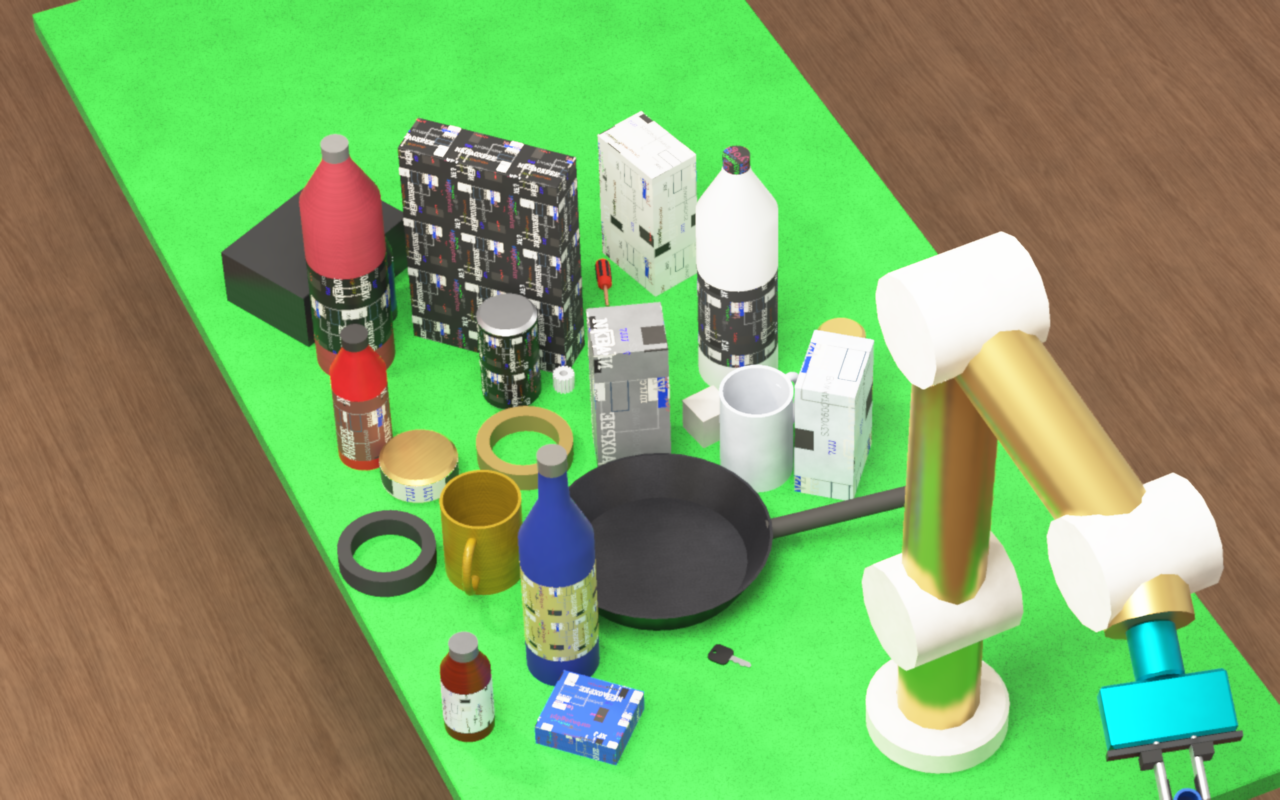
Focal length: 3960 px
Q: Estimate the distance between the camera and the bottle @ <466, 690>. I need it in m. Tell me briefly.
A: 3.96 meters or so.
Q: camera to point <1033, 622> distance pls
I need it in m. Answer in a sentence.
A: I'd say 4.11 meters.
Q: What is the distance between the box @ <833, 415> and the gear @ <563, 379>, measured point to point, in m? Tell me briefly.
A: ~0.35 meters
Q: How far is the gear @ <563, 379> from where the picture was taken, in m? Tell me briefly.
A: Estimated at 4.36 meters.
